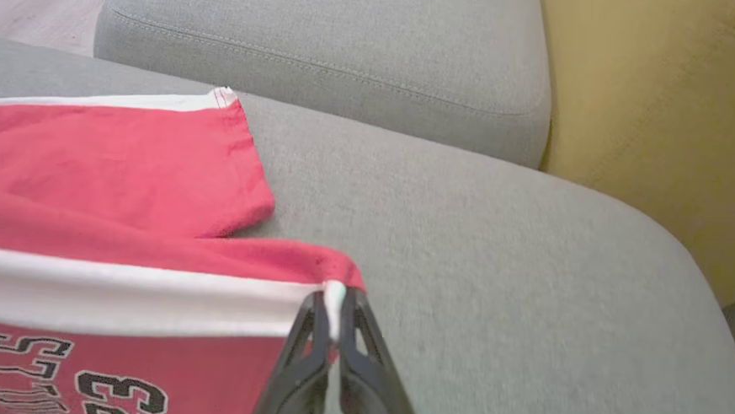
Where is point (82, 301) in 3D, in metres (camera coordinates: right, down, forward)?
(-0.102, 0.033, 0.136)

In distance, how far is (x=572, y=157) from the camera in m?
0.51

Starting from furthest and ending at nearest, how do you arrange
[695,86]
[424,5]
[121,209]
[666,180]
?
[424,5]
[666,180]
[695,86]
[121,209]

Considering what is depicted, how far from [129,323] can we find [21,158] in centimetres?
17.6

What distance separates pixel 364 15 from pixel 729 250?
49.6 cm

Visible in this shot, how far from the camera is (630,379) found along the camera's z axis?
9.72 inches

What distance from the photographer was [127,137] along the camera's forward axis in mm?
273

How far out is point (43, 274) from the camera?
13.4 cm

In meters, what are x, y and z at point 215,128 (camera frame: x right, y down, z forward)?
(-0.109, -0.056, 0.299)

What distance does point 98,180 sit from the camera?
0.24 meters

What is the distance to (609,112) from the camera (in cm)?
47.1

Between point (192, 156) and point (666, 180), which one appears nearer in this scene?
point (192, 156)

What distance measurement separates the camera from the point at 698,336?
295 millimetres

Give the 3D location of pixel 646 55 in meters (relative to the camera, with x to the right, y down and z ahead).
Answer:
(0.261, -0.141, 0.432)

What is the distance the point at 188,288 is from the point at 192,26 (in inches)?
17.05

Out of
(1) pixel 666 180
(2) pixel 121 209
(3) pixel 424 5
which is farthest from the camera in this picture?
(3) pixel 424 5

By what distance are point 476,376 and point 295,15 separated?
0.44m

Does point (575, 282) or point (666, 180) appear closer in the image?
point (575, 282)

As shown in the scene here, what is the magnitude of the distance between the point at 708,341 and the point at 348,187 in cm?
27.6

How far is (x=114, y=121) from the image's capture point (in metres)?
0.28

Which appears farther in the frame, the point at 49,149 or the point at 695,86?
the point at 695,86

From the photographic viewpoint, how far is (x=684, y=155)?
0.43 meters

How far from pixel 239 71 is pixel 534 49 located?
37.6 cm
